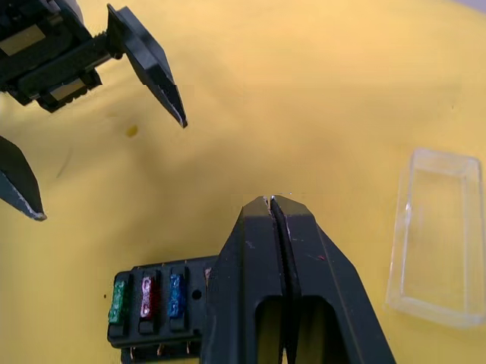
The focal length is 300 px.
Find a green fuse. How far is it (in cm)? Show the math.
Location: (115, 316)
Endpoints: (115, 323), (123, 281)
Size in pixels = sqrt((123 - 115)^2 + (323 - 281)^2) = 43 px
Actual size: about 2.0 cm
Distance from the camera = focal length * actual size / size in pixels = 300 * 2.0 / 43 = 14.0 cm
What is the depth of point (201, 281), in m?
0.15
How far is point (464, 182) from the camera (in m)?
0.18
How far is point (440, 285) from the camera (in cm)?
15.0
